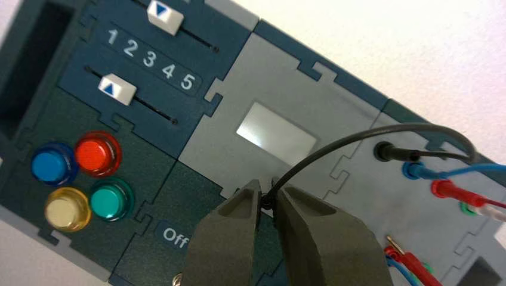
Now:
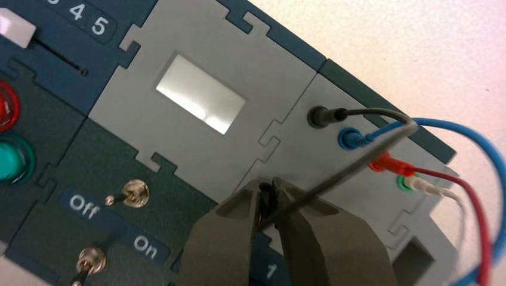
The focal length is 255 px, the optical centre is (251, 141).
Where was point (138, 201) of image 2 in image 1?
hidden
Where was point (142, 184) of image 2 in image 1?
hidden
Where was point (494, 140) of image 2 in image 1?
out of view
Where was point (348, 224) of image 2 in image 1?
on the gripper
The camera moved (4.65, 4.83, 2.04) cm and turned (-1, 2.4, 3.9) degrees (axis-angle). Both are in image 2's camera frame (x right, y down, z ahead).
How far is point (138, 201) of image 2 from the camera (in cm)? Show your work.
Match in image 1: hidden, so can't triangulate
Depth ~ 16.0 cm
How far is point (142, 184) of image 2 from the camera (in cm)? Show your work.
Match in image 1: hidden, so can't triangulate
Depth ~ 15.9 cm
